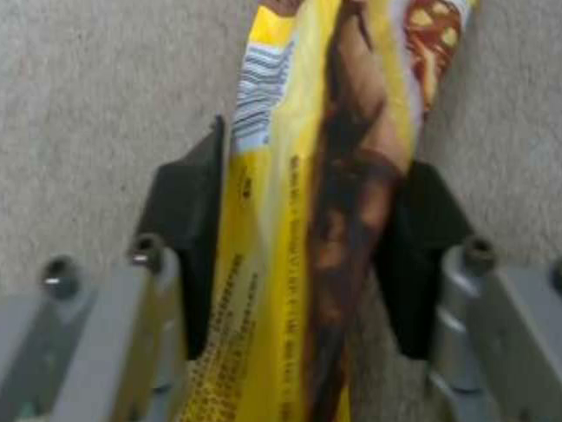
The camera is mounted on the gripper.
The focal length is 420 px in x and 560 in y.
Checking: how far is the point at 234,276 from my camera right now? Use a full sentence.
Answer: Seen from the camera, the point at 234,276 lies at a depth of 11.5 centimeters.
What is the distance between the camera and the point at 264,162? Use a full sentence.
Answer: The camera sees the point at 264,162 at a depth of 11.7 centimeters.
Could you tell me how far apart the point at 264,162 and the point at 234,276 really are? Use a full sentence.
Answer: The estimated distance from the point at 234,276 to the point at 264,162 is 2.4 centimeters.
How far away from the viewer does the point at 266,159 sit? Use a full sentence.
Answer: The camera is separated from the point at 266,159 by 11.6 centimeters.
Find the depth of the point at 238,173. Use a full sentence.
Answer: In this image, the depth of the point at 238,173 is roughly 12.1 centimeters.
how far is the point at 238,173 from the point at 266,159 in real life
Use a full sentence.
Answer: From the point at 266,159 to the point at 238,173 it is 1.0 centimeters.
